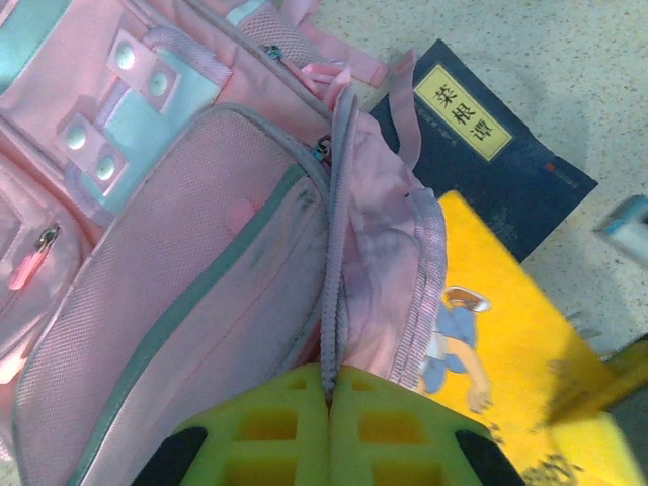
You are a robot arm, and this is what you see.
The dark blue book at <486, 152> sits 34.0 centimeters from the camera.
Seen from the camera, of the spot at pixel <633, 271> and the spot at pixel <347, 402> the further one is the spot at pixel <633, 271>.
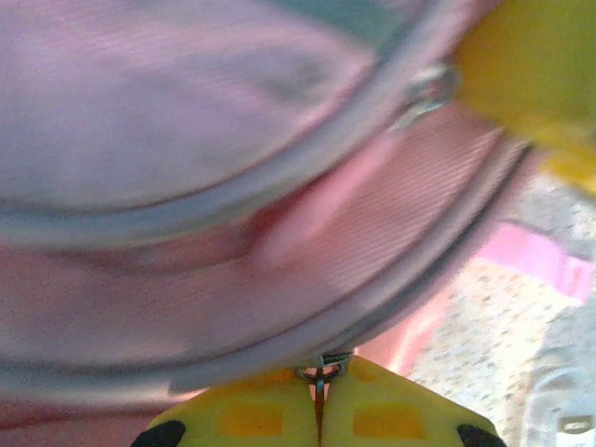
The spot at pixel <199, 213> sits 7.3 centimeters from the camera.
